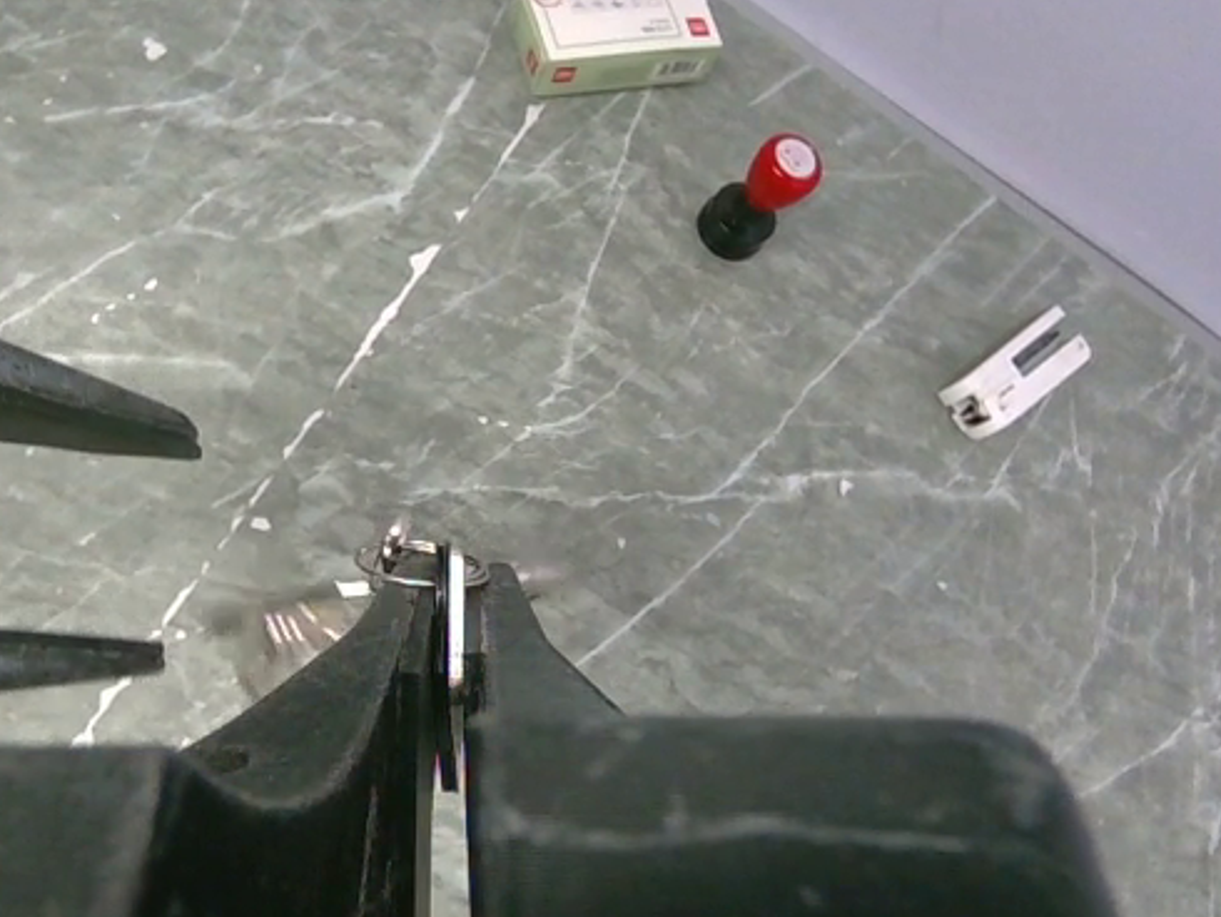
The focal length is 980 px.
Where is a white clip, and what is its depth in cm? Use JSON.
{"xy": [1032, 365], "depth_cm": 57.0}
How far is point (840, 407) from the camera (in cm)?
55.7
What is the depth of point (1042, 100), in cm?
60.7
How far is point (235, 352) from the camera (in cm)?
47.1
